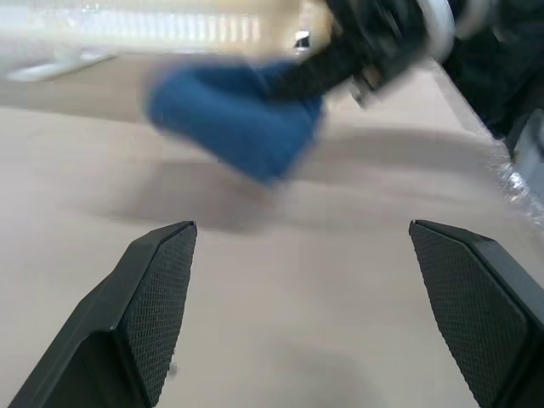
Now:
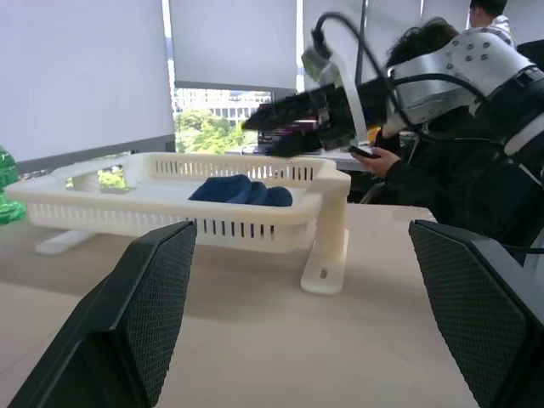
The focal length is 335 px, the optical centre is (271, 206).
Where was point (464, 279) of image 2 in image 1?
on the gripper
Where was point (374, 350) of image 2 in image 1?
[357, 149]
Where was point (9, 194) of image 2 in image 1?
out of view
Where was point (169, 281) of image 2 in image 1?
on the gripper
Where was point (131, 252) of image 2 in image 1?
on the gripper
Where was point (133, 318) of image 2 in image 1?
on the gripper
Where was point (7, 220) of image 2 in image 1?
out of view
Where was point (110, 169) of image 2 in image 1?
out of view
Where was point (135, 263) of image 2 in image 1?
on the gripper
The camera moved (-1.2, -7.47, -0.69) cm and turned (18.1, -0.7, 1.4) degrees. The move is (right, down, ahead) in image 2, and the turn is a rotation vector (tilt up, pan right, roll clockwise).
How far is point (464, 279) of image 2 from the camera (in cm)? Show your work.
Same point in image 1: it moves with the camera, so can't triangulate
Depth by eye ~ 7.4 cm
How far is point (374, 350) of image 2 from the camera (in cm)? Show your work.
Same point in image 1: (357, 149)
Lens distortion: small
Corrected for the turn = (357, 149) rotated by (-18.1, 0.7, -1.4) degrees = (361, 254)
Disparity in y = 254 - 350 = -96 px
Pixels from centre = 254 - 206 = 48 px
Depth = (focal length * move down - pixels from centre * move ahead) / disparity = (335 * (-7.47) - 48 * (-0.69)) / (-96) = (-2502.45 - (-33.12)) / (-96) = -2469.33 / (-96) = 25.7 cm
